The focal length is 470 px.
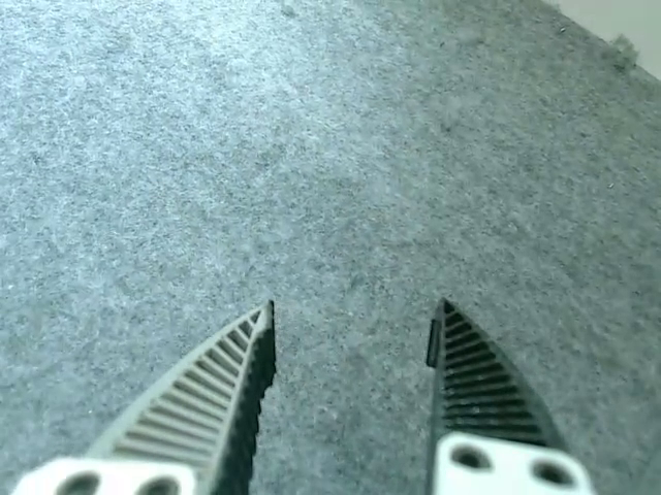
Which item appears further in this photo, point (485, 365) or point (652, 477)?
point (652, 477)

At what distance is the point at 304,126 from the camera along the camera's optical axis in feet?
0.845

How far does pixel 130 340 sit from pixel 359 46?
0.228 meters

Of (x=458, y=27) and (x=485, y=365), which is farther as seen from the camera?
(x=458, y=27)

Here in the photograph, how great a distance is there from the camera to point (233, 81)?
0.266m

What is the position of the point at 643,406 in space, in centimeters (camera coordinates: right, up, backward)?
(13.9, -6.7, -20.6)

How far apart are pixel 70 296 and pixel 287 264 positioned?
0.298 ft

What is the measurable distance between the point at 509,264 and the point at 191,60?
0.688ft

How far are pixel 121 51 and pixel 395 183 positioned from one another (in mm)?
173

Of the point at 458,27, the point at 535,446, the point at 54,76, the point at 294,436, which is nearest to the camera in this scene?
the point at 535,446

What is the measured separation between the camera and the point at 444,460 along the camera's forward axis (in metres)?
0.076

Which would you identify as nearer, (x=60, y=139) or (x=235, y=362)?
(x=235, y=362)

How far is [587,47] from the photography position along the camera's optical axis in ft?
1.118

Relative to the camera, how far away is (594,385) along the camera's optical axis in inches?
8.17

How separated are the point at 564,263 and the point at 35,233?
0.252m

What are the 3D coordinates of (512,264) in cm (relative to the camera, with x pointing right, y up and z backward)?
(9.1, -0.4, -23.3)

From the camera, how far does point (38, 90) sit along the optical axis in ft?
0.795

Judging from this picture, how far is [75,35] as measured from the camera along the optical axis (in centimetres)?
26.6

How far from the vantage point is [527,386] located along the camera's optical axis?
9.9 centimetres

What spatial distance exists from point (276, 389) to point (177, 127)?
5.73 inches

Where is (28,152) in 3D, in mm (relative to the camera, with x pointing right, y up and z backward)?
(-145, 50, -224)

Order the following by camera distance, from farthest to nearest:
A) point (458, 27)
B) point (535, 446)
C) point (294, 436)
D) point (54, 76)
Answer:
point (458, 27) → point (54, 76) → point (294, 436) → point (535, 446)

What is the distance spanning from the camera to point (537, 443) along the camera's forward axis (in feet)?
0.269
